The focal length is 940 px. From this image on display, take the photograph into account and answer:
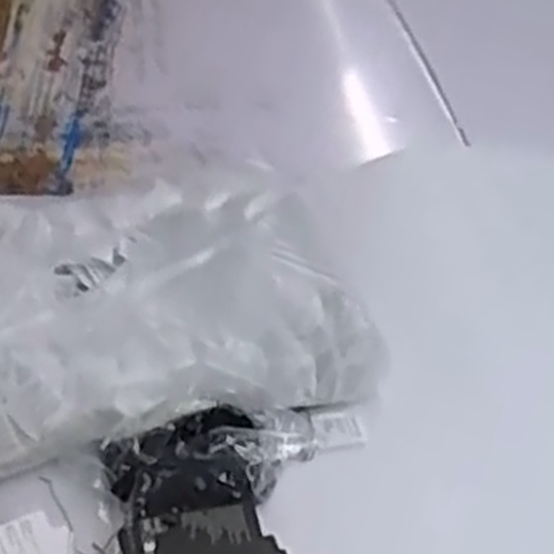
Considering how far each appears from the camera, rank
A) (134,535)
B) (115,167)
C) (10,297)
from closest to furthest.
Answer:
1. (134,535)
2. (10,297)
3. (115,167)

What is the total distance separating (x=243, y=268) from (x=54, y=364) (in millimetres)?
201

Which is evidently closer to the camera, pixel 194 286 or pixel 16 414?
pixel 16 414

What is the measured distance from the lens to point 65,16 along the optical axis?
1.454m

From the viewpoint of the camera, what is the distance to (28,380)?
27.48 inches

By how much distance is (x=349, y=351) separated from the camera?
0.778 metres

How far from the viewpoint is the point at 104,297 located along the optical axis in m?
0.799

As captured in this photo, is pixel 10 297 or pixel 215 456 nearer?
pixel 215 456

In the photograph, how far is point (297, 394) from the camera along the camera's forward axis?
0.772 m

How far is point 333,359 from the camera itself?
0.779 m

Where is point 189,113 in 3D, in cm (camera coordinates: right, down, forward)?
(-11.1, -20.1, 122.6)

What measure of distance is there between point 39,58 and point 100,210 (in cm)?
52.4

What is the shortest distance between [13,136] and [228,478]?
2.118ft

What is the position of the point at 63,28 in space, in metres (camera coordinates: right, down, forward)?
(-0.308, -0.352, 1.420)

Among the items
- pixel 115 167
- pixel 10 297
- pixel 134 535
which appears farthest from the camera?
pixel 115 167

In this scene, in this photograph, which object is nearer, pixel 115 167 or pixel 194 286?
pixel 194 286

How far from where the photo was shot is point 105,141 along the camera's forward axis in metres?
1.171

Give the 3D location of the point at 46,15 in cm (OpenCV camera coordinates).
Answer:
(-34.5, -38.2, 146.8)

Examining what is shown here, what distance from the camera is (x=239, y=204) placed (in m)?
0.944

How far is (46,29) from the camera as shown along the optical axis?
55.88 inches

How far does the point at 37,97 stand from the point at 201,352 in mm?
629

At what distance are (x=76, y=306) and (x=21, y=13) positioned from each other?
0.846m

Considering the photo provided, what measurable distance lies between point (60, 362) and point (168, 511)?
0.154m
